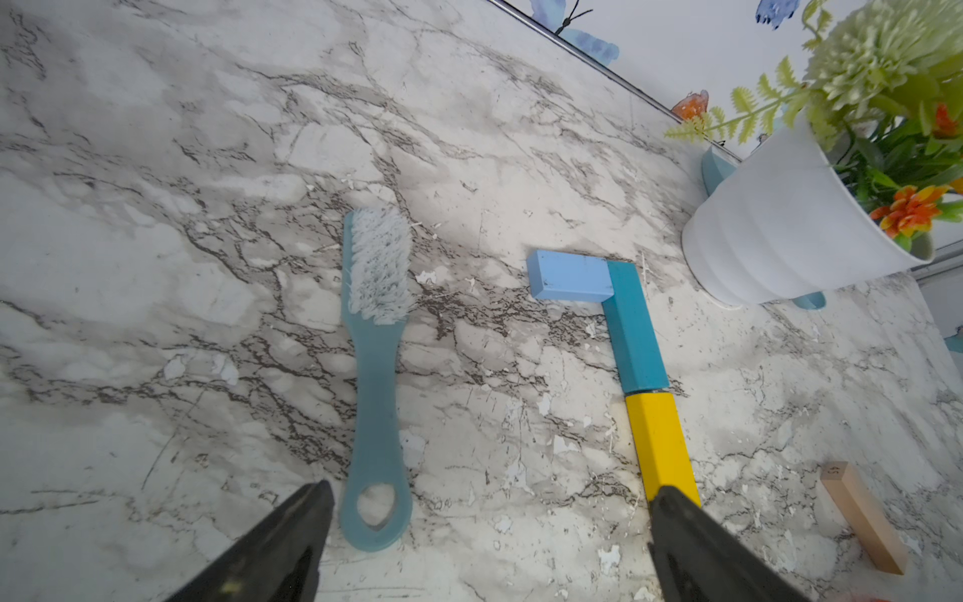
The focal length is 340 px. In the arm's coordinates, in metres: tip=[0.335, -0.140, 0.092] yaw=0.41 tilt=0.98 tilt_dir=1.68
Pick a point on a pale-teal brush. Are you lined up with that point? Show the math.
Pale-teal brush: pixel (375, 375)
Going straight down, the gripper lands at: (416, 491)
Offset right in the image ≈ -0.028 m
Offset up in the image ≈ 0.049 m
Image right, in the arm's axes = (cos(yaw), sin(yaw)) = (cos(0.41), sin(0.41)) = (0.917, 0.399)
Image up, in the arm's axes = (-sin(yaw), cos(yaw)) = (-0.399, 0.917)
Move = offset right × image right + offset up × image up = -0.028 × (0.917, 0.399) + 0.049 × (-0.399, 0.917) = (-0.045, 0.034) m
Target = tip + move = (0.335, -0.140) + (-0.045, 0.034) = (0.290, -0.106) m
Length of the move = √((-0.045)² + 0.034²) = 0.056 m
Lined up (within 0.02 m)? 0.056 ≥ 0.02, so no
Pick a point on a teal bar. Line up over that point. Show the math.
Teal bar: pixel (633, 329)
Going straight down, the gripper lands at: (416, 491)
Offset right in the image ≈ 0.140 m
Offset up in the image ≈ 0.094 m
Image right, in the arm's axes = (cos(yaw), sin(yaw)) = (cos(0.41), sin(0.41)) = (0.917, 0.399)
Image up, in the arm's axes = (-sin(yaw), cos(yaw)) = (-0.399, 0.917)
Move = offset right × image right + offset up × image up = 0.140 × (0.917, 0.399) + 0.094 × (-0.399, 0.917) = (0.091, 0.142) m
Target = tip + move = (0.335, -0.140) + (0.091, 0.142) = (0.426, 0.002) m
Length of the move = √(0.091² + 0.142²) = 0.169 m
Lined up before the move (within 0.02 m)? 0.169 ≥ 0.02, so no
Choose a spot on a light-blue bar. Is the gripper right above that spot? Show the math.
Light-blue bar: pixel (568, 275)
Going straight down, the gripper lands at: (416, 491)
Offset right in the image ≈ 0.088 m
Offset up in the image ≈ 0.123 m
Image right, in the arm's axes = (cos(yaw), sin(yaw)) = (cos(0.41), sin(0.41)) = (0.917, 0.399)
Image up, in the arm's axes = (-sin(yaw), cos(yaw)) = (-0.399, 0.917)
Move = offset right × image right + offset up × image up = 0.088 × (0.917, 0.399) + 0.123 × (-0.399, 0.917) = (0.032, 0.148) m
Target = tip + move = (0.335, -0.140) + (0.032, 0.148) = (0.367, 0.008) m
Length of the move = √(0.032² + 0.148²) = 0.151 m
Lined up (within 0.02 m)? 0.151 ≥ 0.02, so no
